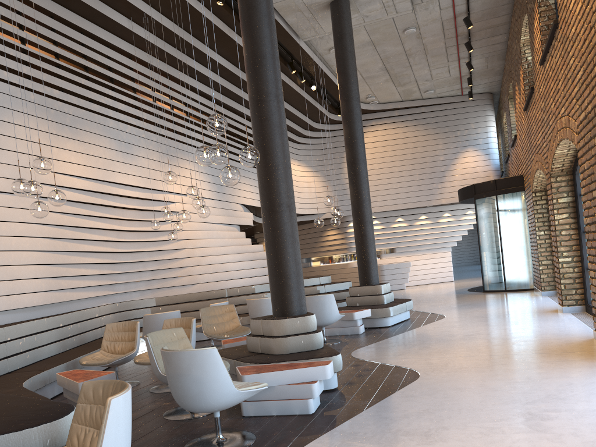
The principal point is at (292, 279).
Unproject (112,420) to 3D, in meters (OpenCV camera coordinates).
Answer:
(-0.79, 0.62, 2.25)

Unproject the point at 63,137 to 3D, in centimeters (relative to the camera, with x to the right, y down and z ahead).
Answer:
(-326, -202, 730)

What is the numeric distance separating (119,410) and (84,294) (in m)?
6.31

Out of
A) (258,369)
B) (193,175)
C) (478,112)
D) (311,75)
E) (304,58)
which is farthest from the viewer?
(478,112)

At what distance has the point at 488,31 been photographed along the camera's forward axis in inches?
471

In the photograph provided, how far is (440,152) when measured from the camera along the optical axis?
1698cm

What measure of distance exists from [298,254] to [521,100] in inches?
324

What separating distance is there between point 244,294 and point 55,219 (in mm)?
4384

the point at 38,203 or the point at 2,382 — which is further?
the point at 2,382

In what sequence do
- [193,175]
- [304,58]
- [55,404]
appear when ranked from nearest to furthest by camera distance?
[55,404] < [193,175] < [304,58]

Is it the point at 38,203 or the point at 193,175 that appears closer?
the point at 38,203

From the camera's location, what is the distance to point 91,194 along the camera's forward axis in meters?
7.84

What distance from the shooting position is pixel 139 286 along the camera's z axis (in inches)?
385

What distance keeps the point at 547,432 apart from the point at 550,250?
28.1 ft

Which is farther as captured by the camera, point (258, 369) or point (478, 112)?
point (478, 112)

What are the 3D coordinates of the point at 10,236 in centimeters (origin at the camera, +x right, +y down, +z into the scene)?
(-353, -53, 643)

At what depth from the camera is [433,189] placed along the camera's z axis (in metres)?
17.1

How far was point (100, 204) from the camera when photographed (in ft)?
26.6

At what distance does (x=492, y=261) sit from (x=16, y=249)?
1063cm

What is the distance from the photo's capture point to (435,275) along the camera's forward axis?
18688 millimetres

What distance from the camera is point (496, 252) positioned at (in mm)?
12740

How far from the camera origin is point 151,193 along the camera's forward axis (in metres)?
9.26

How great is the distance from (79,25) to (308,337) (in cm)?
619
